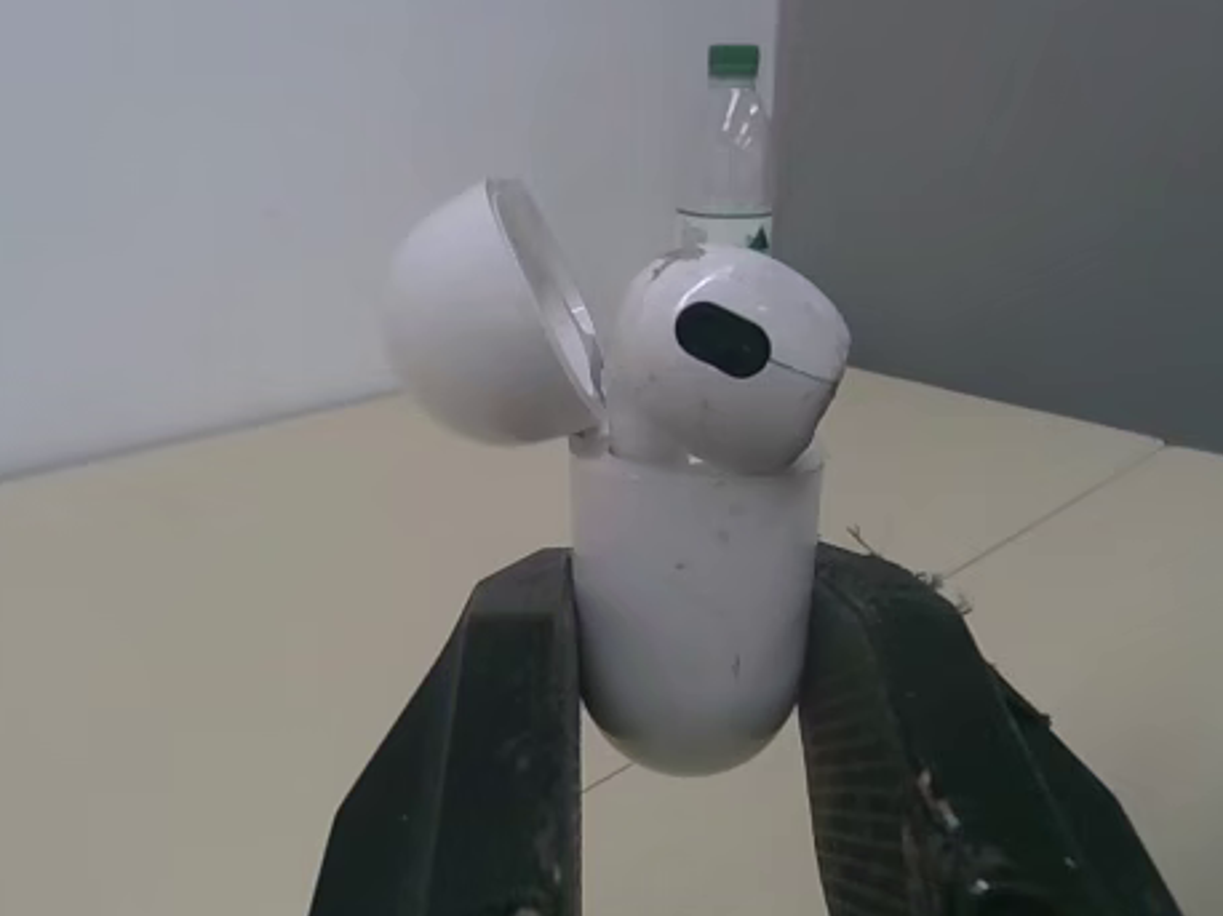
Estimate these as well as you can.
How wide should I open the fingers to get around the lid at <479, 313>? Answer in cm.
1.5 centimetres
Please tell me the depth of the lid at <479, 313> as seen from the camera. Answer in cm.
7.7 centimetres
